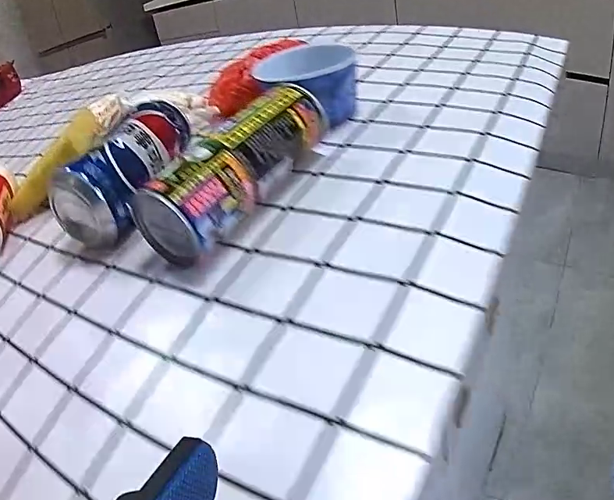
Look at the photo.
Find the distance between the point at column 196, row 341 and the camera. [centimetres] Around 22.5 cm.
the depth at the point at column 377, row 205 (centimetres)? Around 27.4 cm.
Answer this for the image: the point at column 376, row 93 closer to the camera than the point at column 515, row 207? No.
